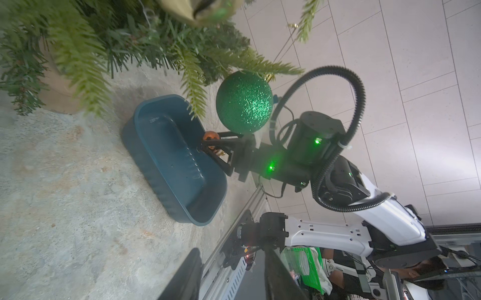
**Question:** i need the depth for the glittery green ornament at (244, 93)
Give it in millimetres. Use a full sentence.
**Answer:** In camera coordinates, the glittery green ornament at (244, 93) has a depth of 161 millimetres.

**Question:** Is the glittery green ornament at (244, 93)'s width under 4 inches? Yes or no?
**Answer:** yes

